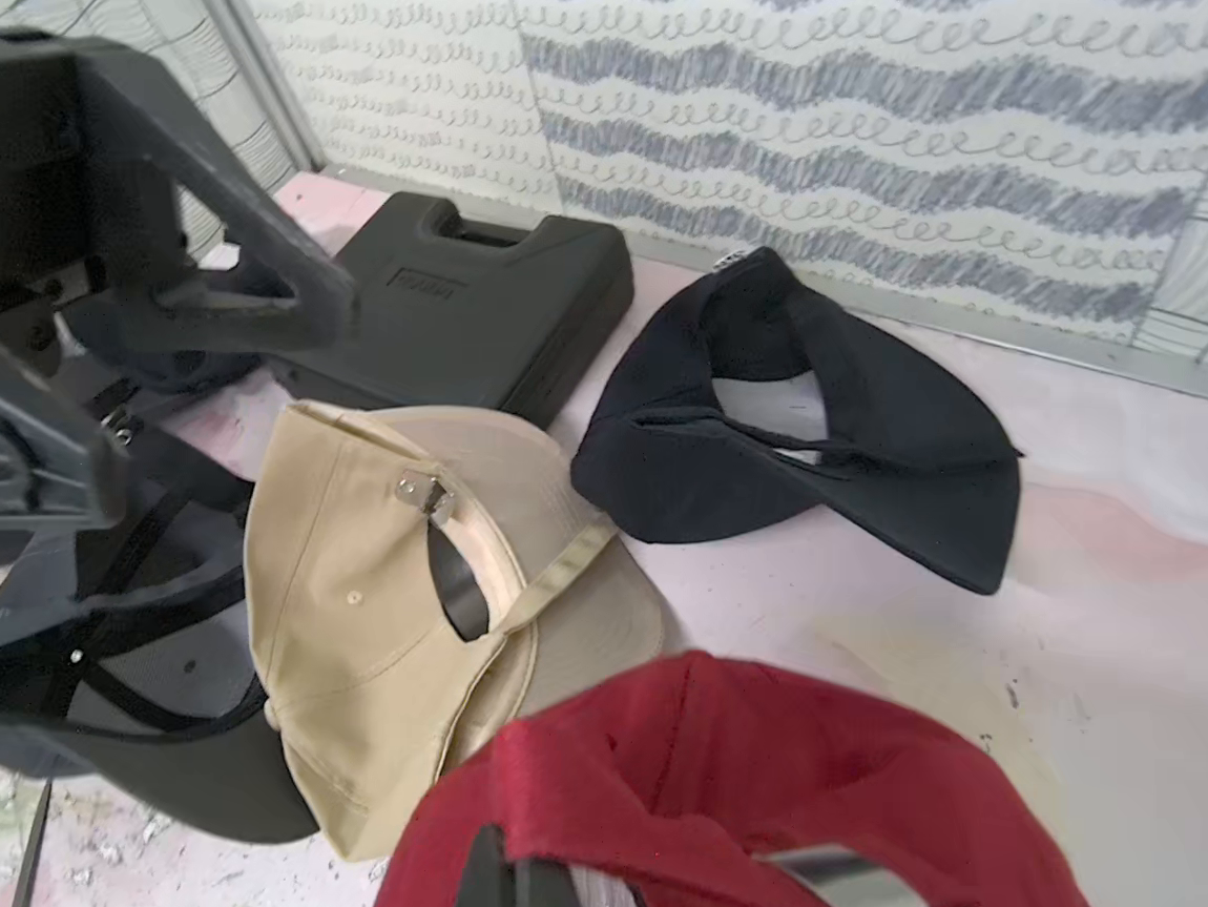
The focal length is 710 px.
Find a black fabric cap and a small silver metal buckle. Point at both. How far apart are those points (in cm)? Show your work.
Black fabric cap: at (915, 457), depth ≈ 35.5 cm
Small silver metal buckle: at (418, 488), depth ≈ 37.2 cm
Difference across the image ≈ 25.3 cm
Depth difference = 37.2 - 35.5 = 1.7 cm
Distance = sqrt(difference across the image^2 + depth difference^2) = sqrt(25.3^2 + 1.7^2) = 25.4 cm
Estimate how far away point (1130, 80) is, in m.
0.32
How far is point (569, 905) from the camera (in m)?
0.08
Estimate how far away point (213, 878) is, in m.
0.37
